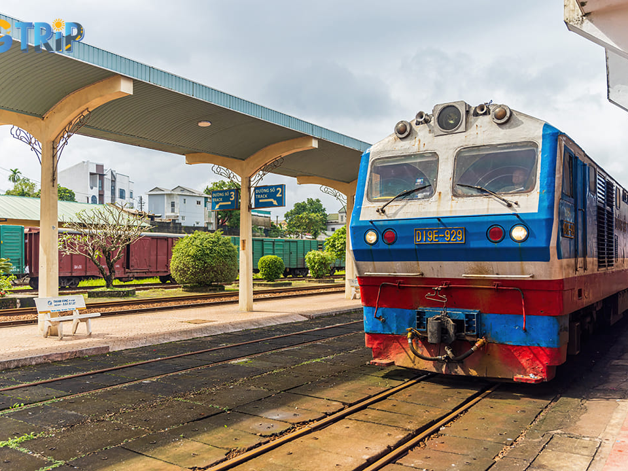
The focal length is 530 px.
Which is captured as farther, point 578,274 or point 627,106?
point 627,106

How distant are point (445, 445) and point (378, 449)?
0.68 meters

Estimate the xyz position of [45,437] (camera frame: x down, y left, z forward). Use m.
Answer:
(1.95, 2.59, 5.09)

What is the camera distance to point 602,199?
846 cm

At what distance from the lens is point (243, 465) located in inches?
175

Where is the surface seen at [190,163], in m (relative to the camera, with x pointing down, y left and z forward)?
(-2.01, 3.47, 14.83)

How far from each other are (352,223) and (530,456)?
3637 mm

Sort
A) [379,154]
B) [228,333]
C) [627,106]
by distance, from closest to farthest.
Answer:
1. [379,154]
2. [627,106]
3. [228,333]

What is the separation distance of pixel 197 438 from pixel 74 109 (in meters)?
7.46

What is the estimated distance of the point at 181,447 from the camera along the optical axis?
483 centimetres

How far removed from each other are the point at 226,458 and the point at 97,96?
25.1 ft

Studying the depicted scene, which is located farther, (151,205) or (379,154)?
(151,205)

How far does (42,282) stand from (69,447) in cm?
670

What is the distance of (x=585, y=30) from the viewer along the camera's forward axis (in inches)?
221

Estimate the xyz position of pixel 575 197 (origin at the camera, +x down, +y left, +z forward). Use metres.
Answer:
(-0.50, -3.38, 6.82)

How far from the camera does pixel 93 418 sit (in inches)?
223

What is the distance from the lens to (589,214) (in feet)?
24.7

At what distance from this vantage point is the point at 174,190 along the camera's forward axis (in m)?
75.6

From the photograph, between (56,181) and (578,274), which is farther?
(56,181)

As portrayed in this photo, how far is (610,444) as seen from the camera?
16.0 ft

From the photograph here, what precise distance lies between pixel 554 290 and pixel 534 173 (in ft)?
4.47

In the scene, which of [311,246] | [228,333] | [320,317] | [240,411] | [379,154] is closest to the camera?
[240,411]

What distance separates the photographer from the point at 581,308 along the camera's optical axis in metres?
7.14
